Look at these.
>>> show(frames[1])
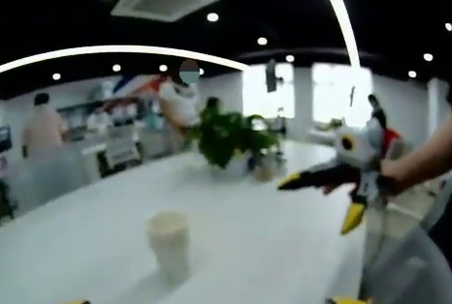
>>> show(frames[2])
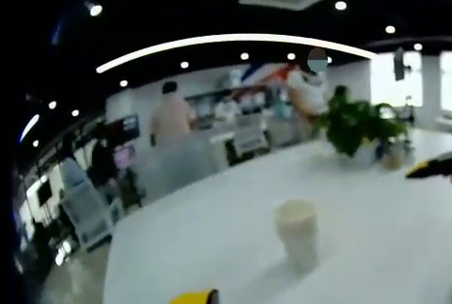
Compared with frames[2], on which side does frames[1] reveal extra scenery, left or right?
right
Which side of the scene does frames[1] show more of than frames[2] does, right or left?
right
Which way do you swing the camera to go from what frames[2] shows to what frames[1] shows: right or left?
right
